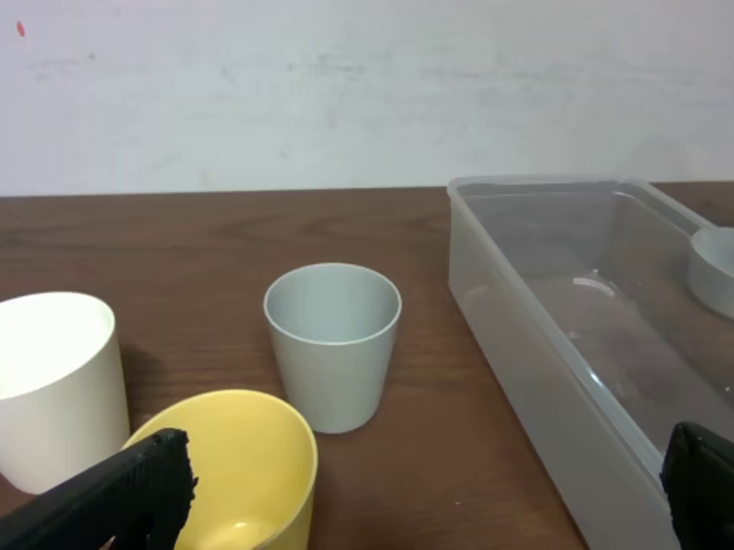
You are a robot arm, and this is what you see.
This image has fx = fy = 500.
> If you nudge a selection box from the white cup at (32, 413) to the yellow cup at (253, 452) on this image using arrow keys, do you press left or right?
right
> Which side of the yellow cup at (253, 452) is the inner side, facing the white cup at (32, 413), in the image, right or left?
left
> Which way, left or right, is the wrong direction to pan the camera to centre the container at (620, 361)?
left
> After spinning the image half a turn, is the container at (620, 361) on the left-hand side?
yes
